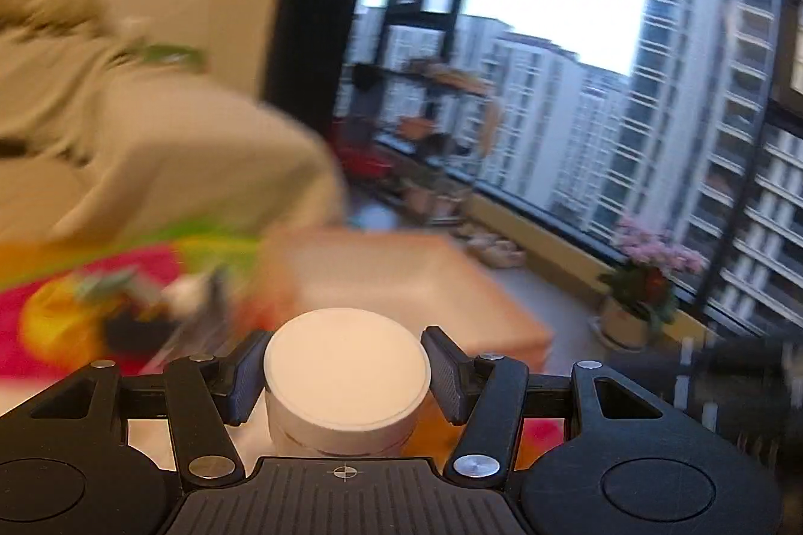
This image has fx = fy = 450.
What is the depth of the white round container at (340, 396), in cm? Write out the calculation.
Actual span ≈ 4.2 cm
Edges: (266, 382), (429, 382)
Span in the image = 429 − 266 = 163 px
Depth = focal length × actual span ÷ span in the image = 450 × 4.2 ÷ 163 = 11.6 cm
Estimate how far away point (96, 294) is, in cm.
33.0
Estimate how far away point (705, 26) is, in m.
1.480
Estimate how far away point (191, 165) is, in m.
0.477
